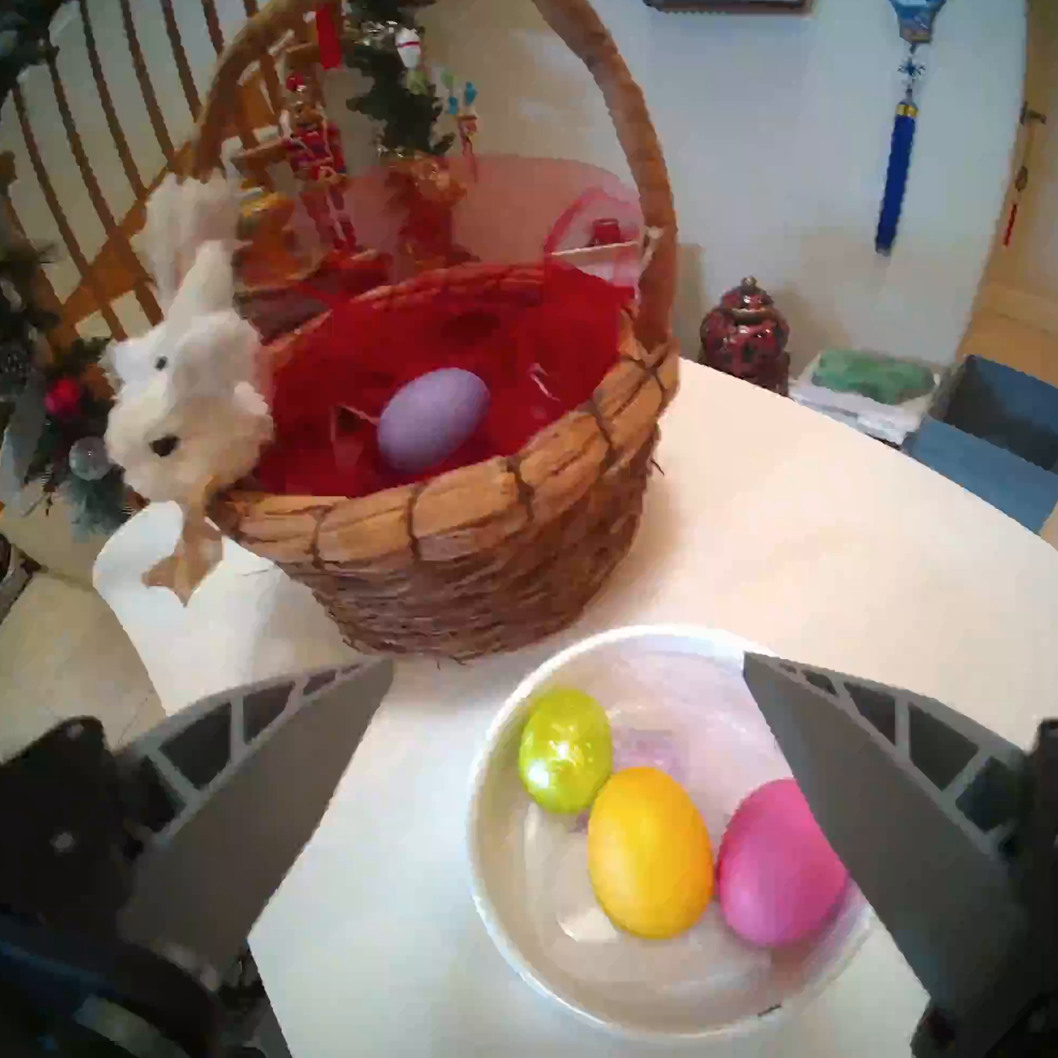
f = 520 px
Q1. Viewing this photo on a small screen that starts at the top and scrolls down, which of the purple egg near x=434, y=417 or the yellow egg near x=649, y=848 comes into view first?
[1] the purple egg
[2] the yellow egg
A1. [1]

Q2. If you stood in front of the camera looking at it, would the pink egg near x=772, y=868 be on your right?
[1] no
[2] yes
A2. [1]

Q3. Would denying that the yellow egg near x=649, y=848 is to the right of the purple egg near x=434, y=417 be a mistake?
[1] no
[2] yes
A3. [2]

